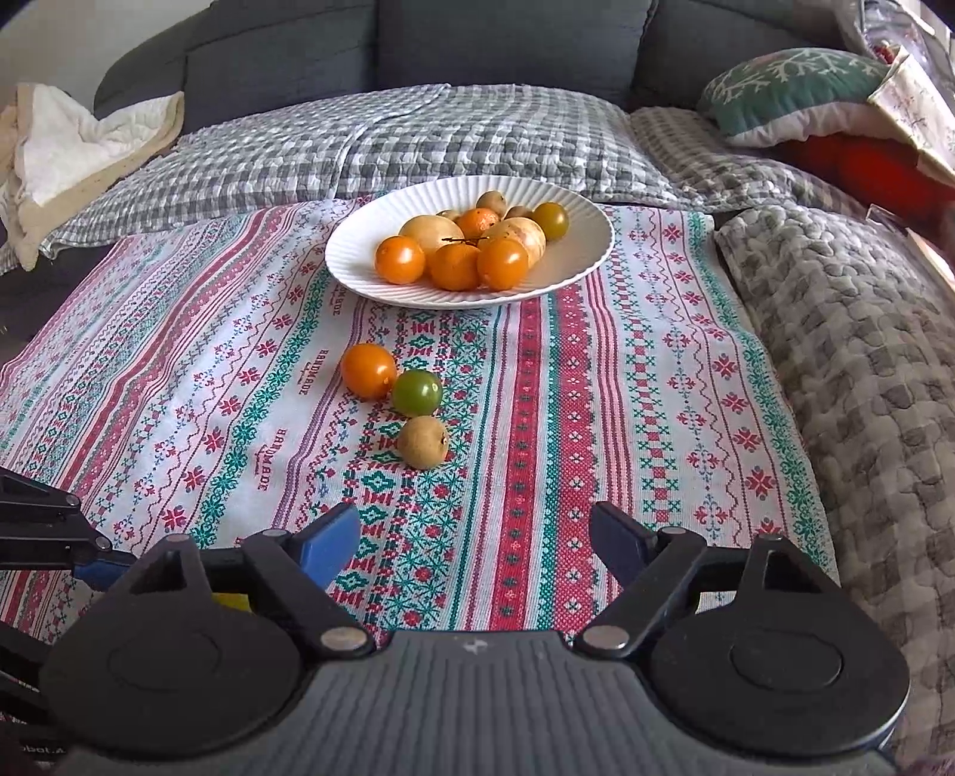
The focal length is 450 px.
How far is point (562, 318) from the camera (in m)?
0.279
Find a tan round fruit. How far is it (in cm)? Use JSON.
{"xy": [522, 230], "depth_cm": 28.3}
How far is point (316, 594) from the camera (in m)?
0.068
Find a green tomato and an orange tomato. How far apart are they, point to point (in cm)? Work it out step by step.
Green tomato: at (416, 394), depth ≈ 22.9 cm
Orange tomato: at (369, 373), depth ≈ 24.0 cm
Offset across the image ≈ 3.0 cm
Depth offset = 24.0 - 22.9 = 1.1 cm
Total distance = √(offset across the image² + depth offset²) = √(3.0² + 1.1²) = 3.2 cm
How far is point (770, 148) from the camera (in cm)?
37.7
